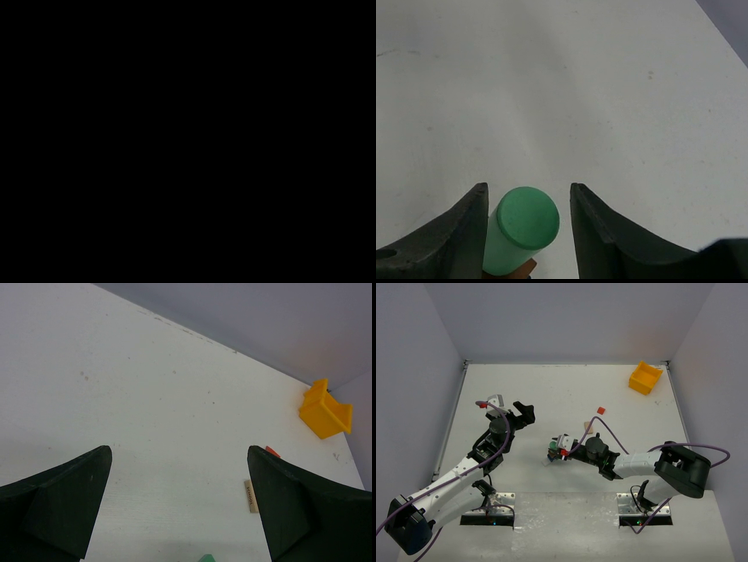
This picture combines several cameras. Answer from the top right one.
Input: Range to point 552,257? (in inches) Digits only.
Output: 11.1
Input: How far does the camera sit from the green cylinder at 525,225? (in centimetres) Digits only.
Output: 15.0
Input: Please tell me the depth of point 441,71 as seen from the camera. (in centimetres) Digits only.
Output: 34.3
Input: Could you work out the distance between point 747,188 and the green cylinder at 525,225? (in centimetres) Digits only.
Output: 37.9
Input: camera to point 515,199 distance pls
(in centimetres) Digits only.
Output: 15.5
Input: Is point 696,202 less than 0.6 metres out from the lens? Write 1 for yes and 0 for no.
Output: 1
